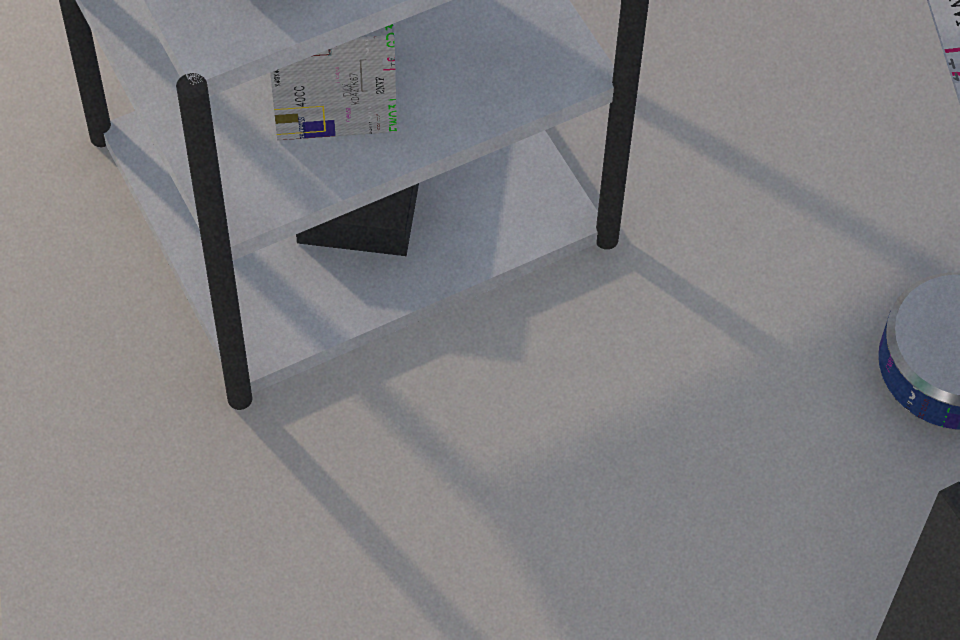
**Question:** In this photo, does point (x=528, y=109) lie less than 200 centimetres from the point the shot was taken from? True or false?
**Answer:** true

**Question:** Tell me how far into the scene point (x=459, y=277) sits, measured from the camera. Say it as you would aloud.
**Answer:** one hundred twenty-eight centimetres

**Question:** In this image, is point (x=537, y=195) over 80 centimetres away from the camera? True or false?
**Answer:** true

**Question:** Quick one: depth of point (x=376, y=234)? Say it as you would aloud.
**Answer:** one hundred twenty-seven centimetres

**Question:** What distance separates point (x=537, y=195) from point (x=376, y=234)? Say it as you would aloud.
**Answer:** ten centimetres

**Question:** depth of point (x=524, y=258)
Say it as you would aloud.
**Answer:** one hundred twenty-eight centimetres

